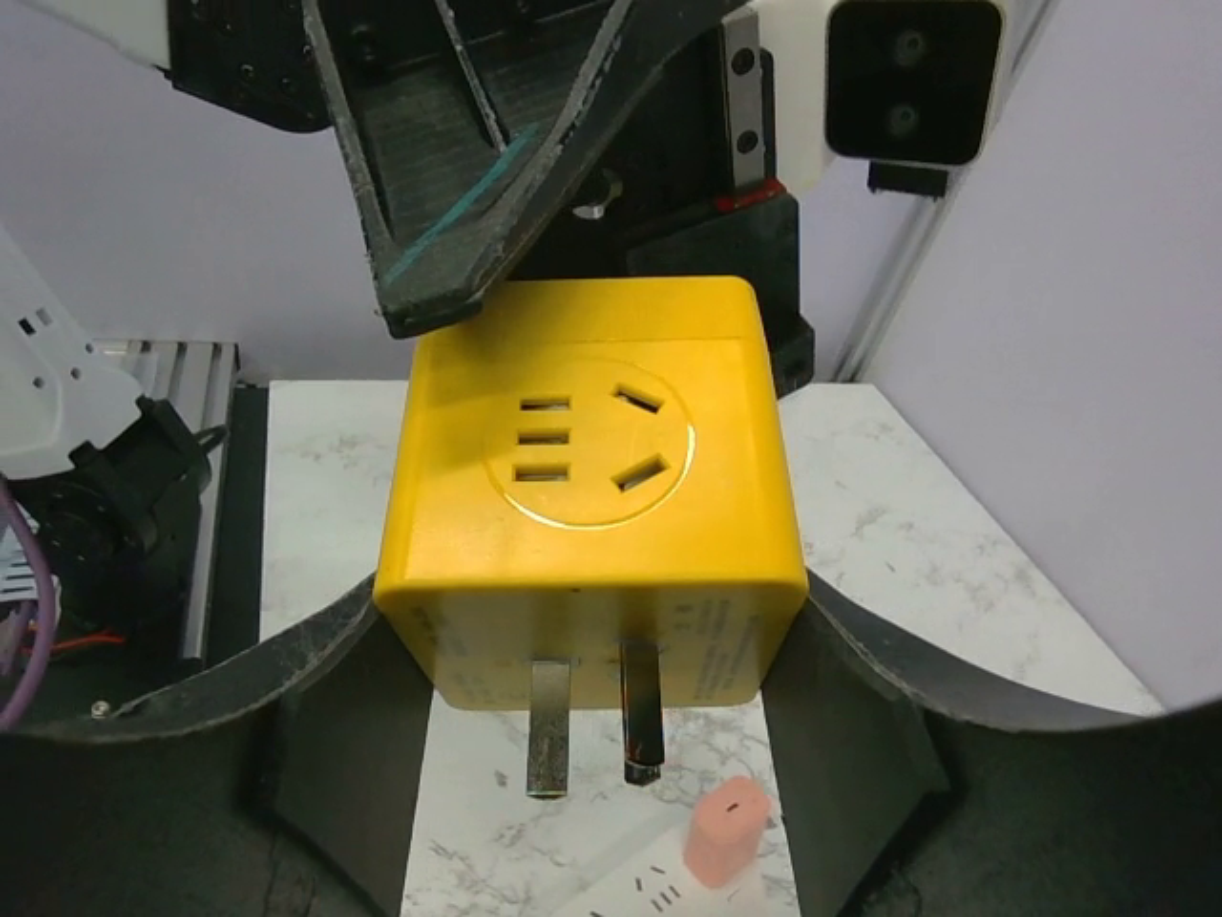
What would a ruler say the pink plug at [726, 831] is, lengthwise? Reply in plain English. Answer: Estimated 6.0 cm.
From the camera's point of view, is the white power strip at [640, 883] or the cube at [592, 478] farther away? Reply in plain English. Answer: The white power strip is deeper.
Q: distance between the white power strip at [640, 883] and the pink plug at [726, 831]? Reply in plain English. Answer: roughly 5.8 cm
